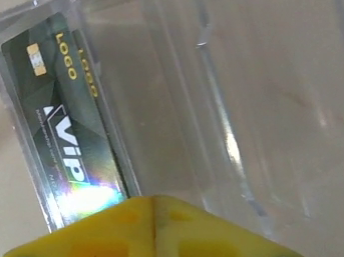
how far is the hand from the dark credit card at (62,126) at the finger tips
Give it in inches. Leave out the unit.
2.0
